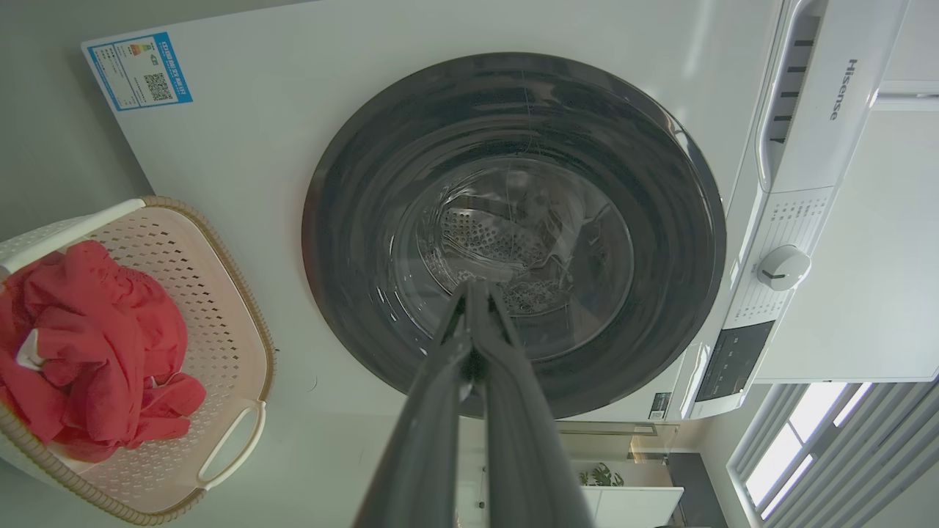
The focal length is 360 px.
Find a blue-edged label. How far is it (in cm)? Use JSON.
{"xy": [135, 61], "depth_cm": 36.1}
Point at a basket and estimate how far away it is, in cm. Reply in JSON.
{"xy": [148, 482], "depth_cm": 36.6}
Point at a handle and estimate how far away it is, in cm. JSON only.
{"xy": [255, 404], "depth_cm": 47.2}
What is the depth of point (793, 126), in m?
0.346
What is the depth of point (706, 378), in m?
0.545
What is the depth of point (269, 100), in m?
0.371
